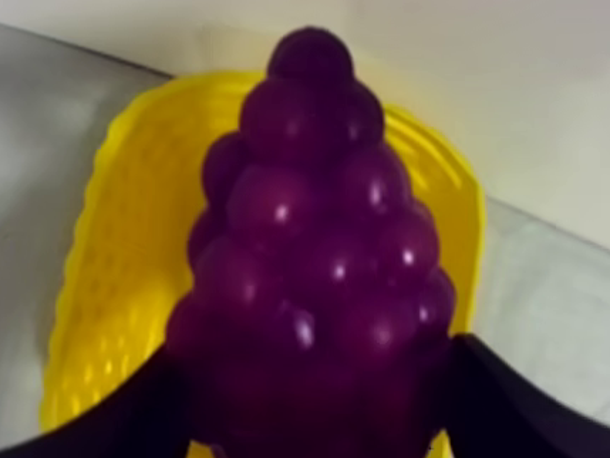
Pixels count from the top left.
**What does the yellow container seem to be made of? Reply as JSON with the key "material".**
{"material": "plastic"}

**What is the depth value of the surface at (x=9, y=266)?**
332 mm.

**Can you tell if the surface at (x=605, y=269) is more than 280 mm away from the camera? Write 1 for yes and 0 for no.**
1

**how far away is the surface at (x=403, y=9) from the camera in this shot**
256 mm.

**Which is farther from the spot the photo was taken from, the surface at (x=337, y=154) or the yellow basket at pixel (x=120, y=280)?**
The yellow basket at pixel (x=120, y=280).

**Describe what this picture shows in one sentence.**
A shiny purple toy bunch of grapes is held by dark gripper fingers above a yellow basket on a light grey surface.

